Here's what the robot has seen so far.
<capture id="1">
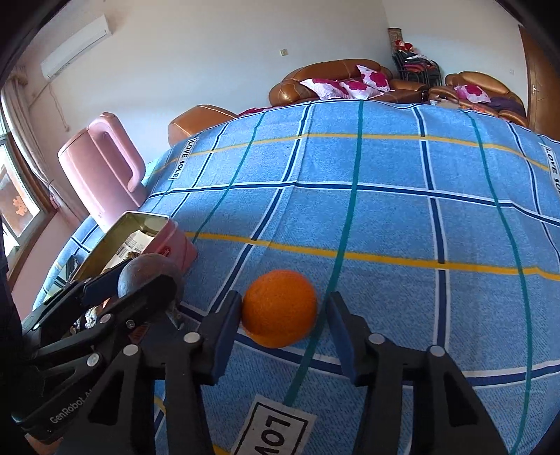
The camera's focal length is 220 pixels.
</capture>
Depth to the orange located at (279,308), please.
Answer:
10.2 cm
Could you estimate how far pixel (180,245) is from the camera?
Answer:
18.1 cm
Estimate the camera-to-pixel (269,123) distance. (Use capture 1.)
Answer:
28.5 cm
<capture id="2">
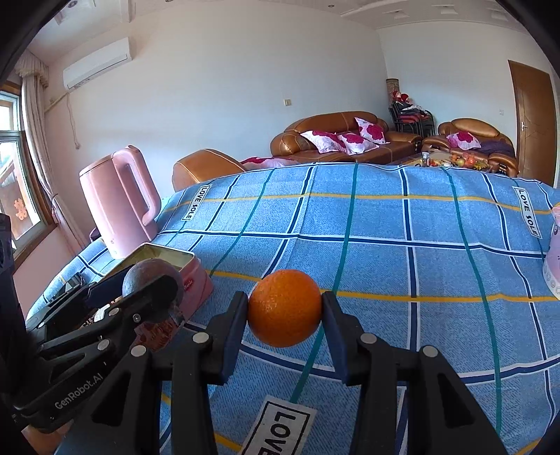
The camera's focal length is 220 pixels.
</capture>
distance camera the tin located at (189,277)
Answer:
20.3 cm
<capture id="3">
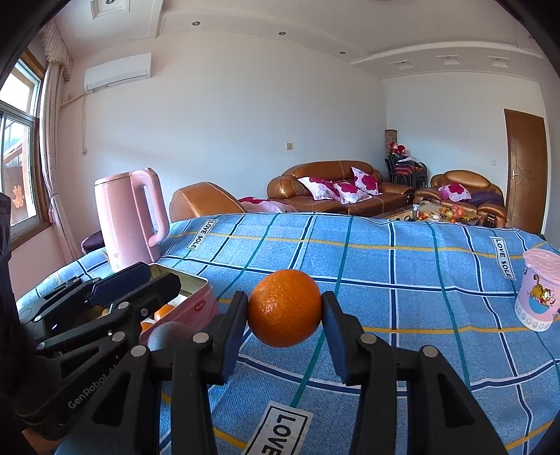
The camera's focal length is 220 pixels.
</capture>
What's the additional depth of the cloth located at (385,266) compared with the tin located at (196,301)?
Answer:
7.3 cm
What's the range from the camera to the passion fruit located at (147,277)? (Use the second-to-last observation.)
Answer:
11.8 cm
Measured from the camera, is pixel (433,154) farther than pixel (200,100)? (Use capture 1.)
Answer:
nope
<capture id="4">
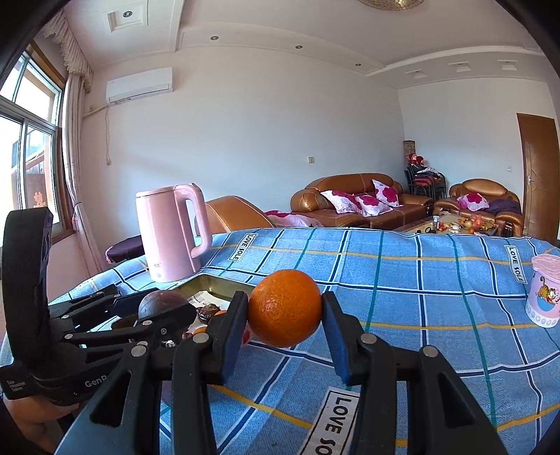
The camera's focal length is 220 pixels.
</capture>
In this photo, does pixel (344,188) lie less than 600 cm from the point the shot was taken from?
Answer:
yep
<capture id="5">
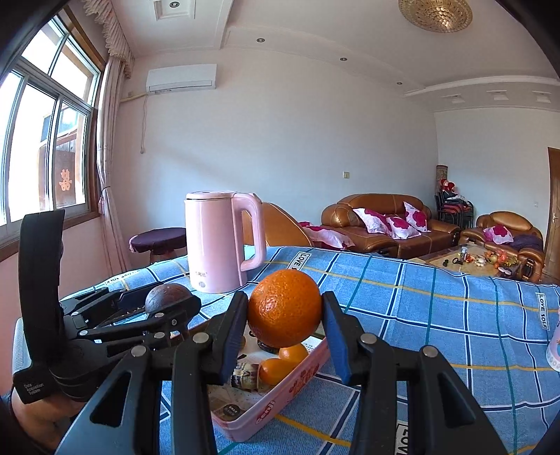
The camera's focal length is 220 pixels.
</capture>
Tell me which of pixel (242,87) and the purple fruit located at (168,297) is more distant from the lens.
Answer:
pixel (242,87)
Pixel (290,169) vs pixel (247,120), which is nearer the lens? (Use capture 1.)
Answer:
pixel (290,169)
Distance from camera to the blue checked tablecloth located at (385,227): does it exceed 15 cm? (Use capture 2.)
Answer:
yep
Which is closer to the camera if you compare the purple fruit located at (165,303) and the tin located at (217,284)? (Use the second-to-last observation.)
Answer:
the purple fruit
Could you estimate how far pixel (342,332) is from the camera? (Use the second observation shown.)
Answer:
7.9 cm
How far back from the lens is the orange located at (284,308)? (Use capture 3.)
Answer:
10.2 cm
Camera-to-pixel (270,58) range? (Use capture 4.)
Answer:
213.6 cm
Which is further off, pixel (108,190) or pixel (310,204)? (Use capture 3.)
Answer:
pixel (310,204)
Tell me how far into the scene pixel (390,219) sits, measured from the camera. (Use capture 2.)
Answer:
25.0 cm
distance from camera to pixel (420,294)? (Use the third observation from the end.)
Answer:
23.6 cm
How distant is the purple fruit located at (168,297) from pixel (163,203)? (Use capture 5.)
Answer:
226.5 cm
